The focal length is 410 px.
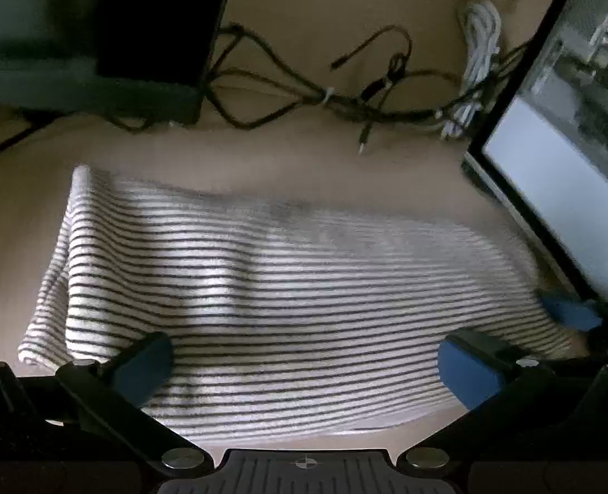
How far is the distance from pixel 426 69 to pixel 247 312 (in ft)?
1.275

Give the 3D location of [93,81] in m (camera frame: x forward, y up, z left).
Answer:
(0.158, 0.074, 0.095)

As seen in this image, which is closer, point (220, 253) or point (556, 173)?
point (220, 253)

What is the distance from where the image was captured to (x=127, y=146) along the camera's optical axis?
11.50 inches

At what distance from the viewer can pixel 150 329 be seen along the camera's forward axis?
138 millimetres

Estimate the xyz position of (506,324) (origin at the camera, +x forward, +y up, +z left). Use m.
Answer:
(0.207, -0.043, -0.112)

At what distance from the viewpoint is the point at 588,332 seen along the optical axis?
0.756 feet

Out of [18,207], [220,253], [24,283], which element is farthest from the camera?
[18,207]

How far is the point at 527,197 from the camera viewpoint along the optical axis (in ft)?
1.317

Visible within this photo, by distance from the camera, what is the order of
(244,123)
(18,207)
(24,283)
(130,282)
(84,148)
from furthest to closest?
(244,123) > (84,148) > (18,207) > (24,283) > (130,282)

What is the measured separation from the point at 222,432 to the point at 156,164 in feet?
0.696

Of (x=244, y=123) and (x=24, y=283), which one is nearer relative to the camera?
(x=24, y=283)

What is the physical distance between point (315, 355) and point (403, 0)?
0.371 meters

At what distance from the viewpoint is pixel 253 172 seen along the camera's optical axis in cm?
32.4

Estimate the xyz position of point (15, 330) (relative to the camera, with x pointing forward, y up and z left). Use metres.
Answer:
(0.166, -0.042, 0.143)

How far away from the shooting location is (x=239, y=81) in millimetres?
387

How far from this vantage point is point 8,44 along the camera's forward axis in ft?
0.431

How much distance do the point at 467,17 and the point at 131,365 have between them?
47.8 cm

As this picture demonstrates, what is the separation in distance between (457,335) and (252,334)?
0.247 ft

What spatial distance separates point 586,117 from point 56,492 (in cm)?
46.4

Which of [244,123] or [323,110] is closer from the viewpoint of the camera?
[244,123]

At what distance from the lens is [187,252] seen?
15.9 centimetres

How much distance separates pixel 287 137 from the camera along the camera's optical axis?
37.8 cm
